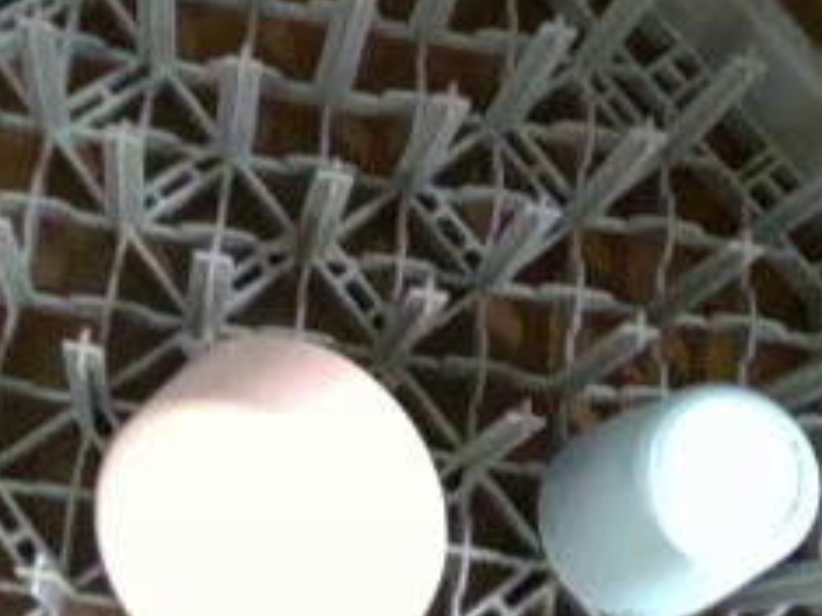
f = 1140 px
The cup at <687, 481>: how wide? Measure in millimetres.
Somewhere near 65mm.
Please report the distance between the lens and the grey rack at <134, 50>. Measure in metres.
Around 0.492m.
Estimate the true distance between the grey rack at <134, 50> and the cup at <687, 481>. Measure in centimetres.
It's about 29.4cm.
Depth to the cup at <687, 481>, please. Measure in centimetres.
The depth is 34.5cm.
